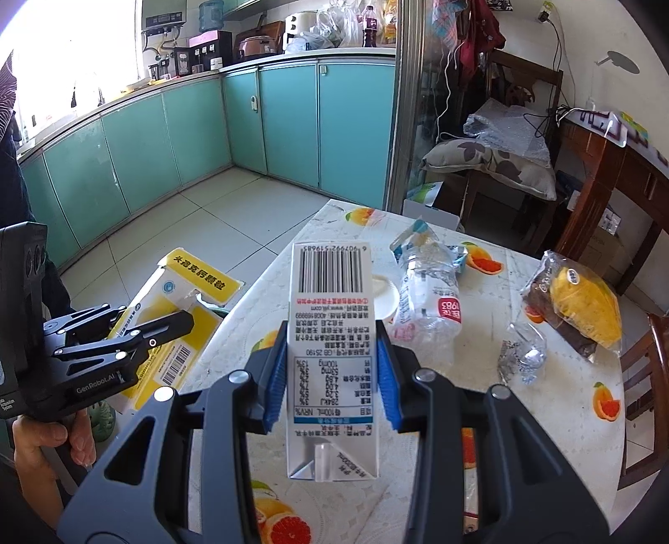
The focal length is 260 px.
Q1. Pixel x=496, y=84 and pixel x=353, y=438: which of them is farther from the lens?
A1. Pixel x=496, y=84, I'd say.

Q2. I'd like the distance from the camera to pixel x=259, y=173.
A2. It's roughly 63.0 inches from the lens.

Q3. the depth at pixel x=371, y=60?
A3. 29.3 inches or so.

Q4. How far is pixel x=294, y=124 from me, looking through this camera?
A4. It's 45.4 inches away.

